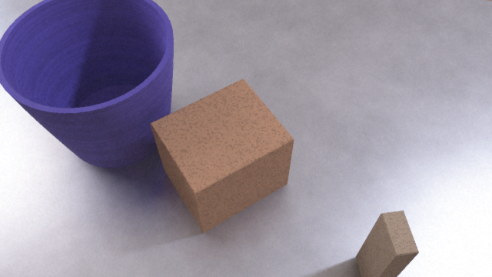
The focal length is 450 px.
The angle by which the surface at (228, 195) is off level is 90 degrees.
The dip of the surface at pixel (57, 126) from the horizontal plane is 81 degrees.
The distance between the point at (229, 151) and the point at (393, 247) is 0.144 m.
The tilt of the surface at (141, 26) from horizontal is 81 degrees.
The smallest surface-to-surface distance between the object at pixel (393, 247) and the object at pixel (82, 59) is 0.202 m.
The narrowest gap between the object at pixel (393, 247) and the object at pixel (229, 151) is 0.092 m.
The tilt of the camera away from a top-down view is 34 degrees.
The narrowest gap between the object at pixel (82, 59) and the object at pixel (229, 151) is 0.010 m.
